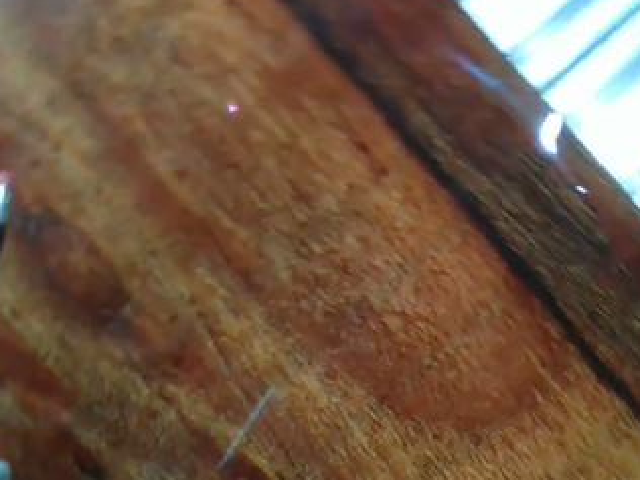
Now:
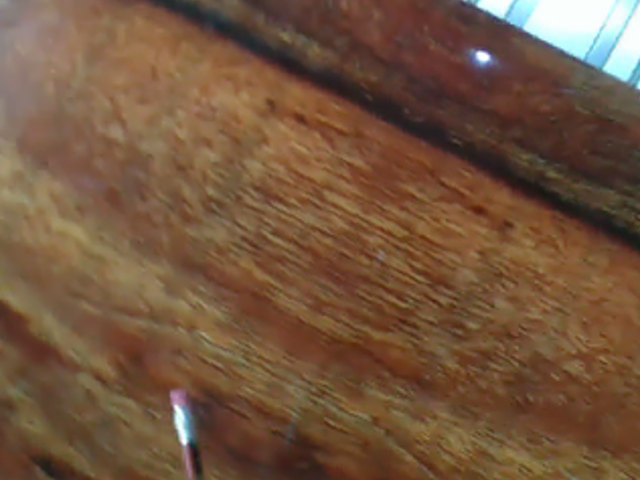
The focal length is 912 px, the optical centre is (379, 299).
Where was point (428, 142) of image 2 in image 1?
[342, 68]
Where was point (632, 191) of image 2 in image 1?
[505, 186]
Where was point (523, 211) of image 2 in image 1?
[402, 165]
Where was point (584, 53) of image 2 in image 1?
[506, 50]
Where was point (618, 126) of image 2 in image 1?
[515, 123]
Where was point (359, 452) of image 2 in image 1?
[164, 323]
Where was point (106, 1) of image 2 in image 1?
out of view
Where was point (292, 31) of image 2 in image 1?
out of view
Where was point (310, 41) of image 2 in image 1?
out of view
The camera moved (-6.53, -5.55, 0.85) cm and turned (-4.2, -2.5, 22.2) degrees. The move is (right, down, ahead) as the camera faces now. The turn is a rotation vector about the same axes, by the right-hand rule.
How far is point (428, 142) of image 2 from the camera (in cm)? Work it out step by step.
In image 1: (342, 68)
Lens distortion: small
Corrected for the turn = (342, 68) rotated by (4.2, 2.5, -22.2) degrees = (282, 22)
Disparity in x = 282 − 428 = -146 px
Pixels from centre = 282 − 379 = -97 px
Depth = (focal length × move right − pixels from centre × move ahead) ÷ disparity = (912 × (-6.53) − (-97) × 0.85) ÷ (-146) = (-5955.36 − (-82.45)) ÷ (-146) = -5872.91 ÷ (-146) = 40.2 cm
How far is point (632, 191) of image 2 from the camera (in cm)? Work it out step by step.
In image 1: (505, 186)
Lens distortion: small
Corrected for the turn = (505, 186) rotated by (4.2, 2.5, -22.2) degrees = (481, 70)
Disparity in x = 481 − 632 = -151 px
Pixels from centre = 481 − 379 = 102 px
Depth = (focal length × move right − pixels from centre × move ahead) ÷ disparity = (912 × (-6.53) − 102 × 0.85) ÷ (-151) = (-5955.36 − 86.7) ÷ (-151) = -6042.06 ÷ (-151) = 40.0 cm
